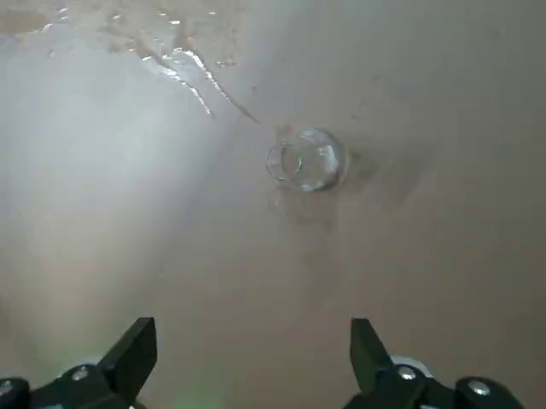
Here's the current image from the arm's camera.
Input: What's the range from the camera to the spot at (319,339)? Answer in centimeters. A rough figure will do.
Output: Approximately 49 centimeters
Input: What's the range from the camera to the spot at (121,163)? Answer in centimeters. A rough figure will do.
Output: Approximately 53 centimeters
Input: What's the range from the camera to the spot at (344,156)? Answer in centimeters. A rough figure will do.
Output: Approximately 44 centimeters
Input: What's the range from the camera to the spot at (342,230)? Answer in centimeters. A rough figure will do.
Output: Approximately 46 centimeters
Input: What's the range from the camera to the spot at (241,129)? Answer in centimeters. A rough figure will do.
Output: Approximately 47 centimeters
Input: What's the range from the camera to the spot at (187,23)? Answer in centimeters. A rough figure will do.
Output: Approximately 47 centimeters
